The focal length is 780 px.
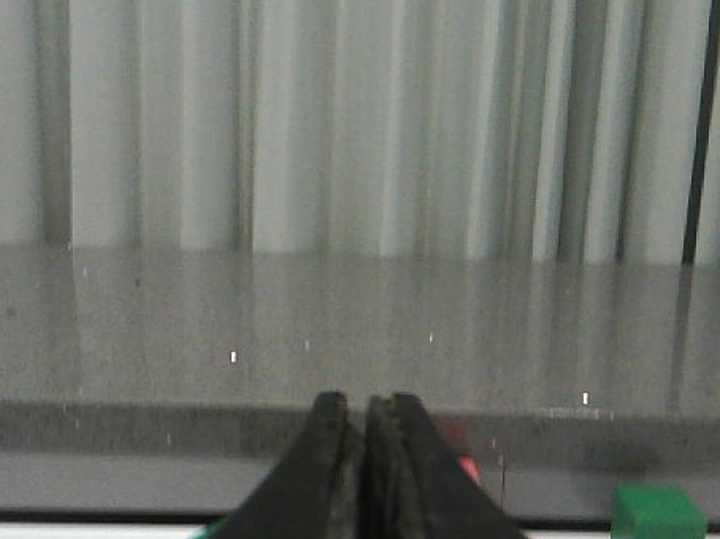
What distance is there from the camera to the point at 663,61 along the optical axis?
3.758 ft

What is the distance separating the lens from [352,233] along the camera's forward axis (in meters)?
1.223

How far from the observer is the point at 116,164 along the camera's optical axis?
3.877 ft

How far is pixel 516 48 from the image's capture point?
1.146 meters

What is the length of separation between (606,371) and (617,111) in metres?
0.607

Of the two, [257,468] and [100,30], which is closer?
[257,468]

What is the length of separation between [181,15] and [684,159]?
0.772 m

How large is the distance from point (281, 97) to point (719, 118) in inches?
25.47

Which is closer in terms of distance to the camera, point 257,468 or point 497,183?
point 257,468

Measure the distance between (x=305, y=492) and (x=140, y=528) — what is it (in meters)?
0.553

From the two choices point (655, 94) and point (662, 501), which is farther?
point (655, 94)

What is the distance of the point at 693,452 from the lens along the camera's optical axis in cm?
57.8

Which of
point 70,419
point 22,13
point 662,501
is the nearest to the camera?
point 662,501

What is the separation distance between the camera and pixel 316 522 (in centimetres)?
8.0

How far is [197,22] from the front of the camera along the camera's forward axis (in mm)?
1133

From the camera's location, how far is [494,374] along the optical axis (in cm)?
65.2

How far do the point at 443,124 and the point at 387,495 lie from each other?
1.118 meters

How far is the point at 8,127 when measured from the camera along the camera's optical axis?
3.806 ft

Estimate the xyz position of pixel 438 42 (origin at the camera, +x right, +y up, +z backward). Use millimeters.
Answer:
(117, 339, -1161)

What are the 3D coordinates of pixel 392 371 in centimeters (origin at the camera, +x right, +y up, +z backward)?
(2.7, -8.6, -65.4)

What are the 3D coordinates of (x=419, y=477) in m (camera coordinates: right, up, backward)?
(0.007, -0.025, -0.093)

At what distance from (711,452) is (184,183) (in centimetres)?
84.0

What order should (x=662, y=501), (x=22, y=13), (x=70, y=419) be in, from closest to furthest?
(x=662, y=501) → (x=70, y=419) → (x=22, y=13)
